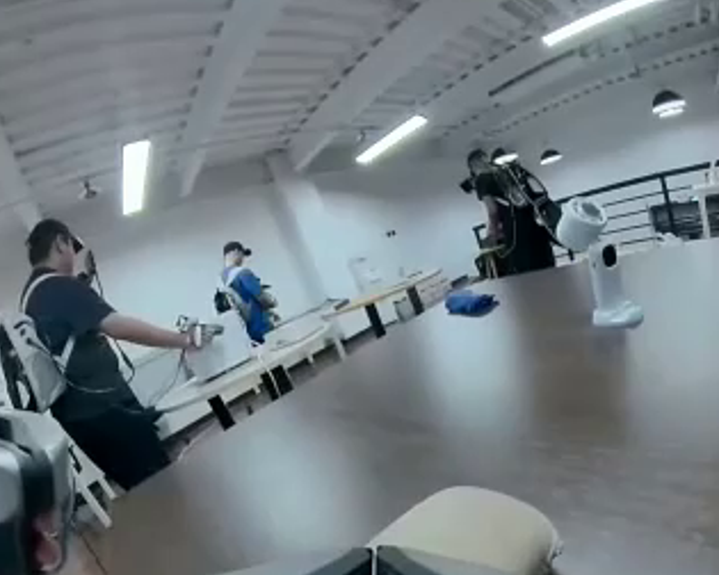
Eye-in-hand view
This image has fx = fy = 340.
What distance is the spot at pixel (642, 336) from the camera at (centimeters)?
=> 35
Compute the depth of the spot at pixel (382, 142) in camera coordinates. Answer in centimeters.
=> 480
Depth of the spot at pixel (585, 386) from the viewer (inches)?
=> 12
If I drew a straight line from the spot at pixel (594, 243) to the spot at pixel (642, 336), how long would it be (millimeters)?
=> 143
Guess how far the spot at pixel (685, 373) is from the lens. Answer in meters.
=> 0.25
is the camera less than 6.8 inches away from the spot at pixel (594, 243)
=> nope
